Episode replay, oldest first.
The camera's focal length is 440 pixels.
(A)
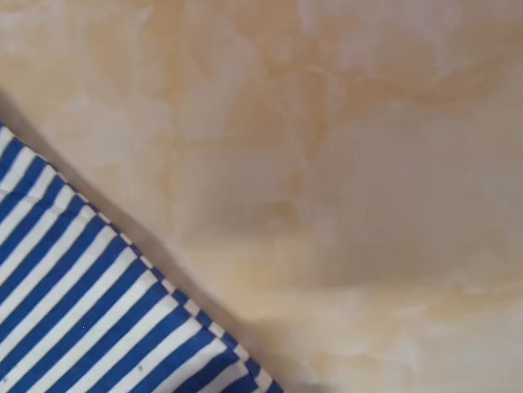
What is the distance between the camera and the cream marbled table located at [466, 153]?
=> Relative to the camera, the cream marbled table located at [466, 153] sits at a depth of 12.6 centimetres.
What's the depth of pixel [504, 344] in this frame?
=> Pixel [504, 344] has a depth from the camera of 12.7 centimetres.
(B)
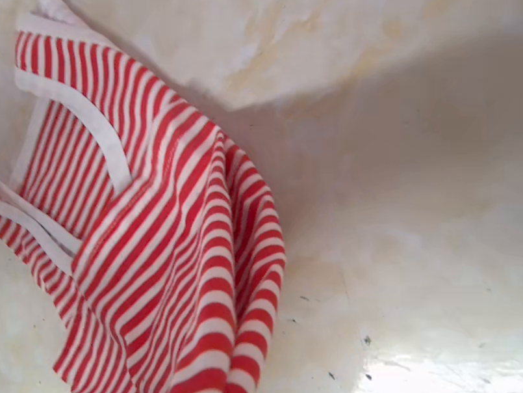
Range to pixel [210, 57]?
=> Looking through the camera, pixel [210, 57] is about 22.8 centimetres away.
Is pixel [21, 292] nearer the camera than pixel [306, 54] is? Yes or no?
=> No
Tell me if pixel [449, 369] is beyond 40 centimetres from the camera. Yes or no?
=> No
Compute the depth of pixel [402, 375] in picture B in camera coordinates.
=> The z-distance from the camera to pixel [402, 375] in picture B is 19.2 centimetres.
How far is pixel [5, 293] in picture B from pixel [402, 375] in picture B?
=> The Euclidean distance from pixel [5, 293] in picture B to pixel [402, 375] in picture B measures 33.7 centimetres.
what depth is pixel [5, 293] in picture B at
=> Looking through the camera, pixel [5, 293] in picture B is about 36.4 centimetres away.
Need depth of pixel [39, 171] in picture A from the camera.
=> Looking through the camera, pixel [39, 171] in picture A is about 13.9 centimetres away.
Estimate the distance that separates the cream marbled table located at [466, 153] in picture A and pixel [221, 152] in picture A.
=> distance from the cream marbled table located at [466, 153] in picture A to pixel [221, 152] in picture A is roughly 6.7 centimetres
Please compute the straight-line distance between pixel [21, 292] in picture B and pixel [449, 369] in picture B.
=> Straight-line distance, pixel [21, 292] in picture B to pixel [449, 369] in picture B: 32.7 centimetres.
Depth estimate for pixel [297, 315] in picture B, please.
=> The estimated depth of pixel [297, 315] in picture B from the camera is 21.5 centimetres.
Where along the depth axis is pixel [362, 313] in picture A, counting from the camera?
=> The camera is separated from pixel [362, 313] in picture A by 13.1 centimetres.
